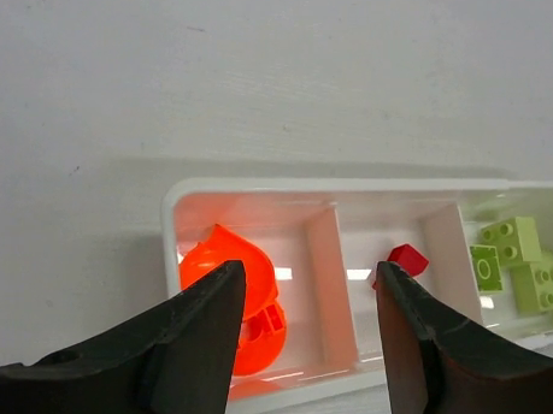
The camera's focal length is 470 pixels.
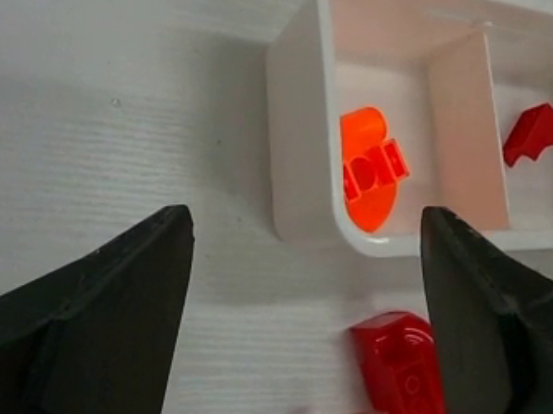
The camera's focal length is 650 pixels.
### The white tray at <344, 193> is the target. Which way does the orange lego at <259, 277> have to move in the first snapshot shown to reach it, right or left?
right

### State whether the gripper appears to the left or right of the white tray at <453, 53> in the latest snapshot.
left

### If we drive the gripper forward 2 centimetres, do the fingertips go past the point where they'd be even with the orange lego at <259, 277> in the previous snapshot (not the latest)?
no

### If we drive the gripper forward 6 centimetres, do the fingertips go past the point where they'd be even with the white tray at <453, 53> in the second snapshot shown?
no

